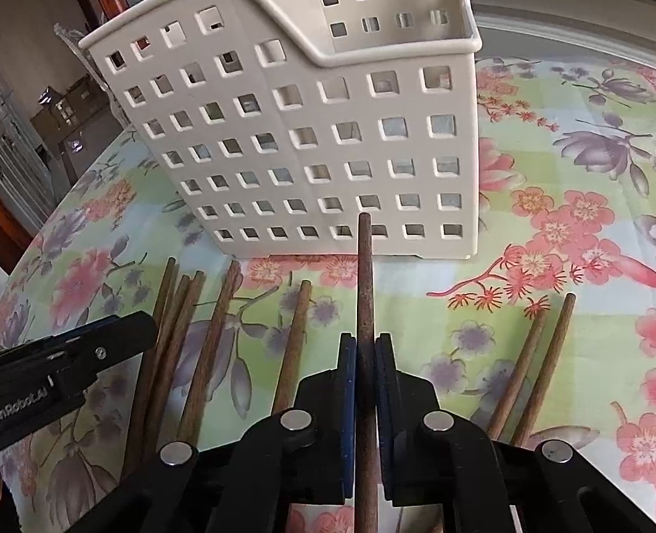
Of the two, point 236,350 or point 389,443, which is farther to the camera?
point 236,350

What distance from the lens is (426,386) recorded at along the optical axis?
96 mm

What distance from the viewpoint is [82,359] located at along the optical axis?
0.131 m

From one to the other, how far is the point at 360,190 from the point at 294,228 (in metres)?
0.044

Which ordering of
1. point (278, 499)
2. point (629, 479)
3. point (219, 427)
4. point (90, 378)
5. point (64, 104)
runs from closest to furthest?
1. point (278, 499)
2. point (629, 479)
3. point (90, 378)
4. point (219, 427)
5. point (64, 104)

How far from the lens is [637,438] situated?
0.324 ft

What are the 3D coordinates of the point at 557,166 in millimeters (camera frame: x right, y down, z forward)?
(138, -60, 195)

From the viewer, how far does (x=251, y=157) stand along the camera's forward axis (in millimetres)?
151

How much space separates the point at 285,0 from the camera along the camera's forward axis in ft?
0.421

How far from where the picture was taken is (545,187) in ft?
0.617

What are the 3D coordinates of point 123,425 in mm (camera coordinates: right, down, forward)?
(-113, 87, 173)

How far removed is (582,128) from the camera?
0.688ft

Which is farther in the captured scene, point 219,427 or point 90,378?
point 219,427

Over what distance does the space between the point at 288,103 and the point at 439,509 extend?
156 mm

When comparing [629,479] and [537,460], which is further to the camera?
[629,479]

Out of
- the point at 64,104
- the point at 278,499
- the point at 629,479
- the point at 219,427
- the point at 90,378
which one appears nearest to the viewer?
the point at 278,499

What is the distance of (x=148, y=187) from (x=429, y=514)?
1.100 feet

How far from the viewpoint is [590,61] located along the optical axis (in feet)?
0.864

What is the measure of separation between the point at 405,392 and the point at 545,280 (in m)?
0.104

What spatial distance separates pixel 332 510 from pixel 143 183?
0.325 metres

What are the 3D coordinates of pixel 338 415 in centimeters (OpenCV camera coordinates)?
(0.2, 3.5, 8.4)

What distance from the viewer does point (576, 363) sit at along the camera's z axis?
12.8cm

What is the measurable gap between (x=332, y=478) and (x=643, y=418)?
128 millimetres
